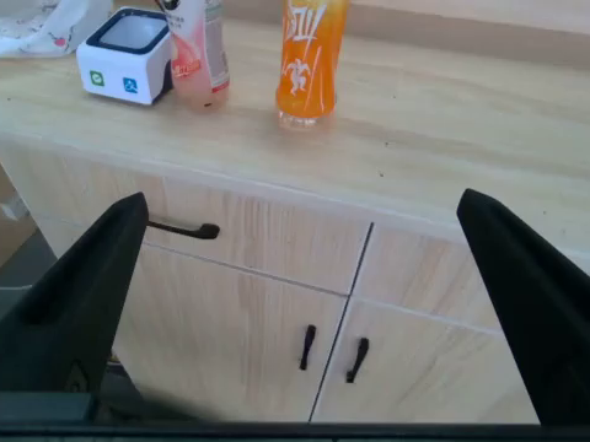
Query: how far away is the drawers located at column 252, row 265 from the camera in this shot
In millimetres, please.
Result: 482 mm
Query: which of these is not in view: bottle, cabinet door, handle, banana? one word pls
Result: Banana
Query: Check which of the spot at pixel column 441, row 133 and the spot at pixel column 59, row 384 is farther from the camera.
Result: the spot at pixel column 441, row 133
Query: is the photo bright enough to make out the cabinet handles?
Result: Yes, the light is good enough to see the dark handles clearly against the pale wood.
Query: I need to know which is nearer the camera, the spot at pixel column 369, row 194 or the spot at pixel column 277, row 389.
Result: the spot at pixel column 369, row 194
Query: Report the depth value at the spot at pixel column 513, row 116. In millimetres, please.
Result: 518 mm
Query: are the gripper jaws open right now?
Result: Yes, the two black jaws are spread wide apart.
